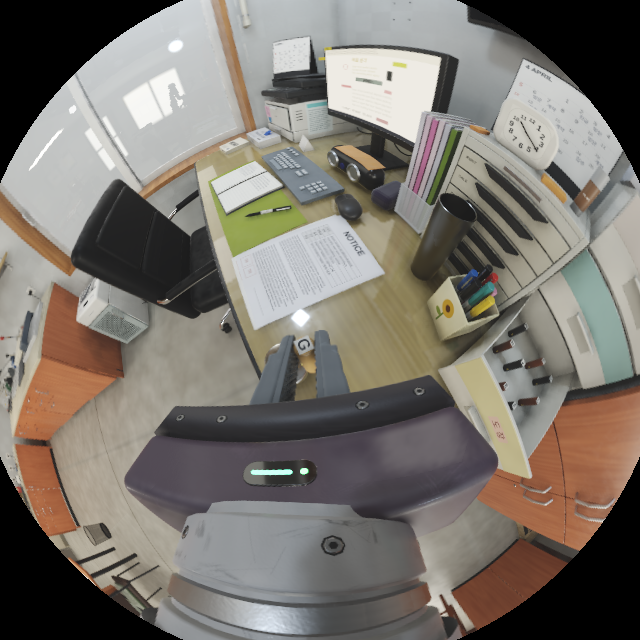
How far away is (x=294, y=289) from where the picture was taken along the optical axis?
0.438 meters

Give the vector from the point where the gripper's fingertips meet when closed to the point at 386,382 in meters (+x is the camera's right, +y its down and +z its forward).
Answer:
(0.135, 0.094, 0.181)

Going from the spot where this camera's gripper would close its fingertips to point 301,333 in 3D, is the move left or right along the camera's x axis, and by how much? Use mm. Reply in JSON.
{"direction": "left", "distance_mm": 24}

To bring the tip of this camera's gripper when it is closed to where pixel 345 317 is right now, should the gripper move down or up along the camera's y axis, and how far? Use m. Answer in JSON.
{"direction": "up", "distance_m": 0.027}

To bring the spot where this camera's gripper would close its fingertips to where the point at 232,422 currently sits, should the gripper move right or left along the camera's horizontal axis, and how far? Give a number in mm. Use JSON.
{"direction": "left", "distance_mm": 19}

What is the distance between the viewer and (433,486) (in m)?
0.030

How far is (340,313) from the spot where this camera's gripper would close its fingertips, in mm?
242

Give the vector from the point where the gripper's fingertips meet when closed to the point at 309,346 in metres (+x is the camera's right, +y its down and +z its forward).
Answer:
(0.004, -0.002, -0.026)

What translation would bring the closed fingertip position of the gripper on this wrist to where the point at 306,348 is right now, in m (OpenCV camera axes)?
(0.002, -0.001, -0.027)

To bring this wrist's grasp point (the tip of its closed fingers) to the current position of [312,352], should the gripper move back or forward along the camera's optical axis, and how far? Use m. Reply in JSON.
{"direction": "back", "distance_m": 0.026}

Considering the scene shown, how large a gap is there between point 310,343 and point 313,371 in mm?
55

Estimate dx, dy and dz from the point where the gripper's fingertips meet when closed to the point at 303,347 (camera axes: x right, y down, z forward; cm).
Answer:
(-0.1, -0.1, -2.6)

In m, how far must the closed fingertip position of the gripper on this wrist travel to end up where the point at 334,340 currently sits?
0.220

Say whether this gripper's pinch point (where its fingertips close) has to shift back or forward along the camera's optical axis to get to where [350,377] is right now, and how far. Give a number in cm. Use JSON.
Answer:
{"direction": "forward", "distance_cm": 18.9}

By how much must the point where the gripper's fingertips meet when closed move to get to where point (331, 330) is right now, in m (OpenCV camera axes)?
(0.034, -0.002, 0.223)

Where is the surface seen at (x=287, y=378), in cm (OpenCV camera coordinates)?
(-1.9, 3.4, 11.8)

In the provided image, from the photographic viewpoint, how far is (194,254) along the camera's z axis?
83.3cm

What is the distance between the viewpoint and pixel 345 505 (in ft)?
0.101
